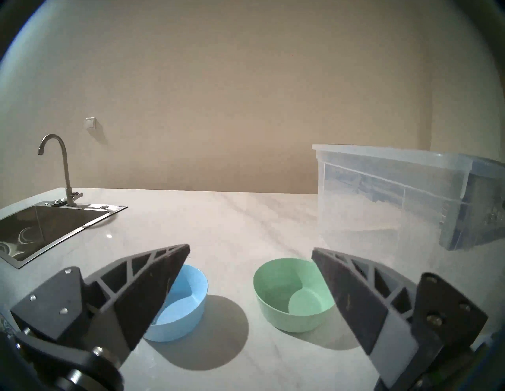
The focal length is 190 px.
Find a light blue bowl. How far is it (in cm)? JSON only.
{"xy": [186, 288], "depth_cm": 28.8}
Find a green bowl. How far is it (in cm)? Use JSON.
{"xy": [295, 299], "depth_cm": 28.0}
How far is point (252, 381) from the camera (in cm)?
16.7
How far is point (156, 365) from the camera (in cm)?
17.3
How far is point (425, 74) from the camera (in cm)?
94.1
